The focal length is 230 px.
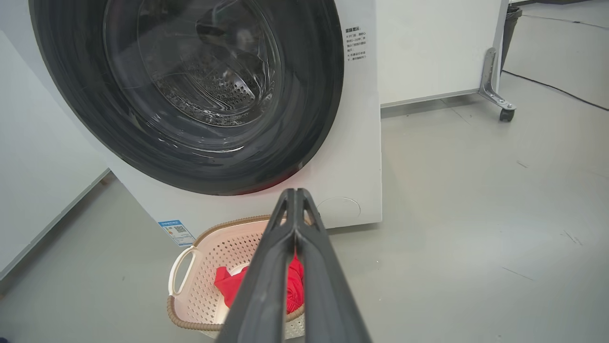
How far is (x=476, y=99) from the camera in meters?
1.058

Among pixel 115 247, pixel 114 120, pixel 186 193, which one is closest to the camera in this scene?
pixel 114 120

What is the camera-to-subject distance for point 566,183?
606mm

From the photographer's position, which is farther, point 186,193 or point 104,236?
point 104,236

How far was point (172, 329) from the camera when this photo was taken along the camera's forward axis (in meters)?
0.564

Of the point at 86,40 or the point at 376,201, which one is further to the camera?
the point at 376,201

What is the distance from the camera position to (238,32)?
374mm

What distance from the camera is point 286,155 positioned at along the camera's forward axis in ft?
1.498

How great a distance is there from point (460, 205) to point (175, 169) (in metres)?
0.720

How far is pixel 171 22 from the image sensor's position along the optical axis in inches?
14.68

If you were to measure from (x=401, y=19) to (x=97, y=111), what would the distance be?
0.963m

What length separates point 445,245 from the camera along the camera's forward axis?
1.843 feet

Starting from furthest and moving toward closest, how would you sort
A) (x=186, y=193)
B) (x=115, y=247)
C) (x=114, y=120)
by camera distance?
(x=115, y=247) → (x=186, y=193) → (x=114, y=120)

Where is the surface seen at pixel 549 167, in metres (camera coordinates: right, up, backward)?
(0.722, 0.067, -0.658)

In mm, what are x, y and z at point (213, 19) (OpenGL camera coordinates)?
(-143, 271, -364)

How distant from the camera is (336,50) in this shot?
34.9 centimetres

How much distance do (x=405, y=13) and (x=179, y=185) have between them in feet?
3.084

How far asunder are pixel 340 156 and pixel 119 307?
2.444 ft

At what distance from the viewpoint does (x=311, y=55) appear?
0.355 meters

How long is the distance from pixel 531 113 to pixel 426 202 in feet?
2.197

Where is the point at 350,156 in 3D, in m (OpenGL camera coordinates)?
(0.097, 0.073, -0.492)

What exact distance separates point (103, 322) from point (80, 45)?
2.238 ft

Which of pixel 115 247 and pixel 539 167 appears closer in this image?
pixel 539 167
